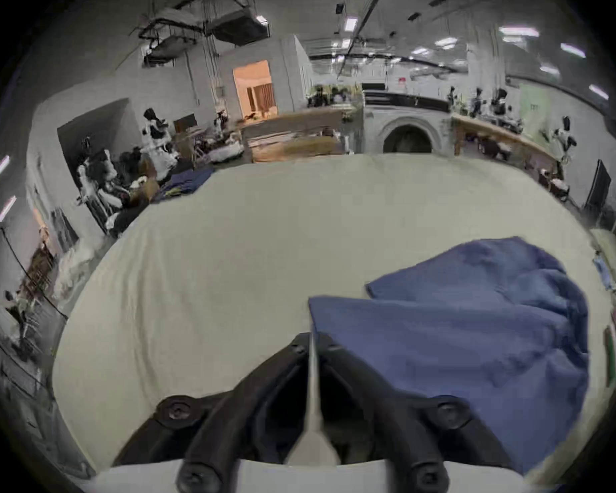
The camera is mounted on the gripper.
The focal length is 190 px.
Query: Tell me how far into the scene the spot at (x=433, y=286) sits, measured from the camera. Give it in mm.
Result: 194mm, roughly.
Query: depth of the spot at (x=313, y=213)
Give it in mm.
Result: 392mm.
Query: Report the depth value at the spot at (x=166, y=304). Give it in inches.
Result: About 10.0in from the camera.
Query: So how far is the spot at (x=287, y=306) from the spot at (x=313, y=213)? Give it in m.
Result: It comes to 0.216m.
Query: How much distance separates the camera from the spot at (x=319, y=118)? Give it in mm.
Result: It's about 1008mm away.
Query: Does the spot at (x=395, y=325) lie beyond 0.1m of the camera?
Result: yes
